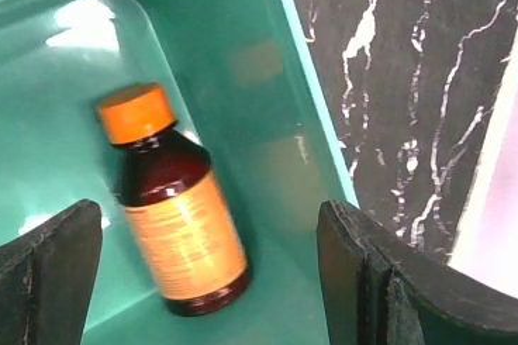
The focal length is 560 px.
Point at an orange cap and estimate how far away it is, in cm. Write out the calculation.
Position in the image: (135, 113)
Endpoints: (104, 125), (167, 99)
Apparent span = sqrt((167 - 104)^2 + (125 - 99)^2) = 68 px
Real span ≈ 2.7 cm
Depth = focal length * real span / apparent span = 560 * 2.7 / 68 = 22.2 cm
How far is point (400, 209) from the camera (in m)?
0.330
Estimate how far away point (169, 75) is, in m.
0.258
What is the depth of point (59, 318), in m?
0.110
